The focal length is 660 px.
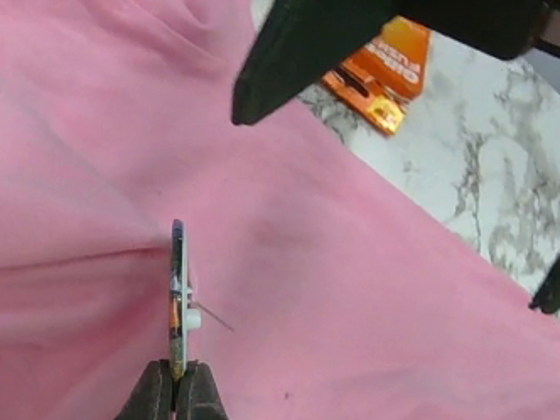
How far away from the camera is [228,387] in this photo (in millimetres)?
307

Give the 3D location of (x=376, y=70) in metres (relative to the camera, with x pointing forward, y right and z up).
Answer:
(0.476, 0.065, 0.094)

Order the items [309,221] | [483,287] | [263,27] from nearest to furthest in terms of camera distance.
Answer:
1. [263,27]
2. [309,221]
3. [483,287]

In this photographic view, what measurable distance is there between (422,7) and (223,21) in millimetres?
216

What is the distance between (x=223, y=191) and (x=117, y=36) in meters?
0.105

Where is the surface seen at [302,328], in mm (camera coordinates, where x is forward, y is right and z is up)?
(351, 12, -63)

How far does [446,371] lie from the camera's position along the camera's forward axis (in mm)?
400

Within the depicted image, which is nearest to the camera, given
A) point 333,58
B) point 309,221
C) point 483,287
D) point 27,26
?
point 333,58

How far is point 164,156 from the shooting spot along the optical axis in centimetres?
35.2

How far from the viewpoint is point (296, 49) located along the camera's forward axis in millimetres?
172

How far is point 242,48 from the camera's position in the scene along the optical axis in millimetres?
422

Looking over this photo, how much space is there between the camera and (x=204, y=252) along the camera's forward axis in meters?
0.338

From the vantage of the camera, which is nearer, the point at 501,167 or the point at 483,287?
the point at 483,287

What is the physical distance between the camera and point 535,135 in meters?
0.613

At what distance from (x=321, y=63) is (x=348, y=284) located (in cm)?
21.9

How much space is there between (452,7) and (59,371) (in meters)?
0.185

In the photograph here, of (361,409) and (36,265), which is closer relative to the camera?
(36,265)

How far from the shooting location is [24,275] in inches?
8.11

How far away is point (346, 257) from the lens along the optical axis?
1.304 ft

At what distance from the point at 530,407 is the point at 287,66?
343mm

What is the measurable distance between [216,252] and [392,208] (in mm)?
148

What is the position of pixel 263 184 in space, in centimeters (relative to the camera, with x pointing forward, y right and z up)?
(38.5, -1.0, 1.4)
